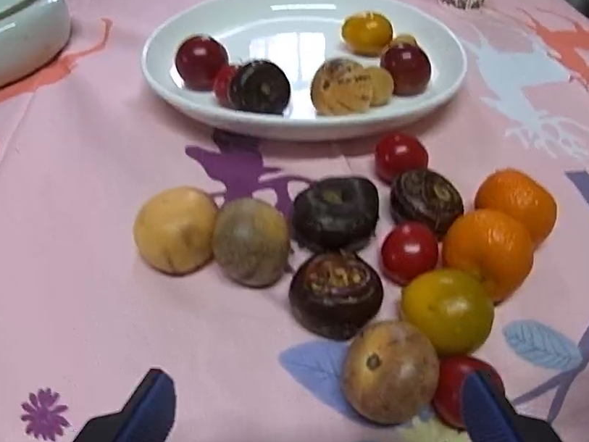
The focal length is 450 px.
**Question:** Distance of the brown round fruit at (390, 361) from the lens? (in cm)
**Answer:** about 16.2cm

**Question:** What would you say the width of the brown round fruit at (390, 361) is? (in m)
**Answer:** about 0.039m

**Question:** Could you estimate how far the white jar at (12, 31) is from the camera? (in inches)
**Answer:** about 12.2in

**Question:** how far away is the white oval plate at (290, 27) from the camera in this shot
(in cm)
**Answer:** about 38.0cm

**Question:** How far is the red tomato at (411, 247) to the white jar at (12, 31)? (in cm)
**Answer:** about 40.6cm

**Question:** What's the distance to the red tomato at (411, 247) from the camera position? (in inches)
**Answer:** about 8.2in

